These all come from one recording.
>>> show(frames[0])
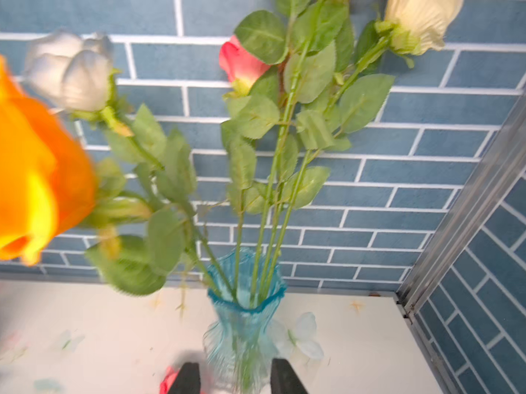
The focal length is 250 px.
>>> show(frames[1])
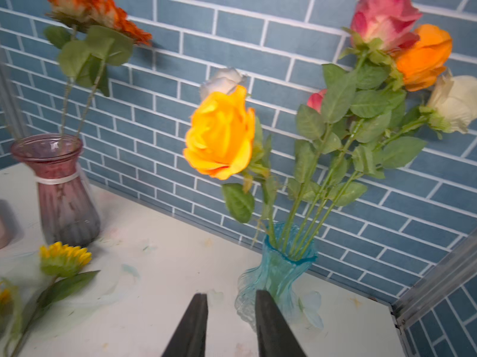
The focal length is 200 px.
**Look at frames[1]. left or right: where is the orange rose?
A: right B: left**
A

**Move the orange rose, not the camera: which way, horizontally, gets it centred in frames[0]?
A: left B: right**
B

